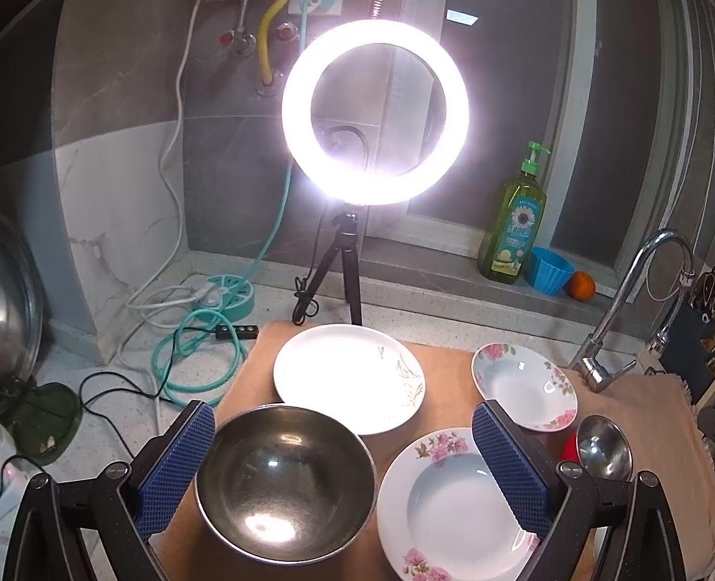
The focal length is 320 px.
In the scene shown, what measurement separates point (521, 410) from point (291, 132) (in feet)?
1.53

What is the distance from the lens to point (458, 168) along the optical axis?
1.987 ft

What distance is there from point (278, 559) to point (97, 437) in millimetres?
291

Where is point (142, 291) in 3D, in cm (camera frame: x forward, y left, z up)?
(45.8, 36.8, 0.3)

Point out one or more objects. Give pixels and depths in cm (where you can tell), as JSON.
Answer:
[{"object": "large steel bowl", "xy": [286, 484], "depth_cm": 23.1}, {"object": "gold motif", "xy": [411, 386], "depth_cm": 37.8}, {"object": "tripod", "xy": [376, 106], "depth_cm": 44.2}, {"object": "small steel bowl", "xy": [604, 446]}]

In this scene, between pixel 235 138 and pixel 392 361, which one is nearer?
pixel 392 361

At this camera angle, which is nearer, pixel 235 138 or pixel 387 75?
pixel 387 75

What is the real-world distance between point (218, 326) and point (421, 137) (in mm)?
508

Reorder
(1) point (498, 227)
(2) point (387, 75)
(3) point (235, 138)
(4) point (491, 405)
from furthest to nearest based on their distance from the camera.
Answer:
(1) point (498, 227) → (3) point (235, 138) → (2) point (387, 75) → (4) point (491, 405)

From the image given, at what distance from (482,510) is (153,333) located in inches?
20.87

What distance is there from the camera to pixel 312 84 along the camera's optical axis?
0.31 m

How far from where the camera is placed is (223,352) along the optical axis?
442 mm

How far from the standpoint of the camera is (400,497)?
24.6 cm

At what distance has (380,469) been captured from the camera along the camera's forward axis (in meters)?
0.29

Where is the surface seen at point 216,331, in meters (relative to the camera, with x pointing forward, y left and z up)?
(0.451, 0.215, -0.061)

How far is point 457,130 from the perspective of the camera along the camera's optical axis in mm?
400

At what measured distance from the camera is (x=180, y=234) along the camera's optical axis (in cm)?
55.5

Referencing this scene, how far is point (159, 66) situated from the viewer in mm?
346
